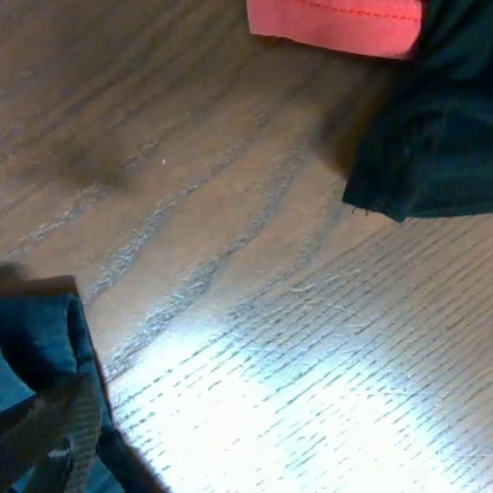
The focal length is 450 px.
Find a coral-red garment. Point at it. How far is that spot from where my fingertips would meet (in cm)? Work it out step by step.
Where the fingertips would meet: pixel (312, 407), depth ~ 9.5 cm
Coral-red garment: pixel (355, 26), depth ~ 14.0 cm
Forward = object depth - fingertip depth = 14.0 - 9.5 = 4.5 cm
Right of the fingertips ~ 1.3 cm
Down from the fingertips ~ -10.4 cm
Total distance = sqrt(forward**2 + right**2 + down**2) = sqrt(4.5**2 + 1.3**2 + (-10.4)**2) = 11.4 cm
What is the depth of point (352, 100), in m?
0.159
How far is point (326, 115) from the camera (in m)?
0.158
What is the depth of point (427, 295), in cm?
17.9
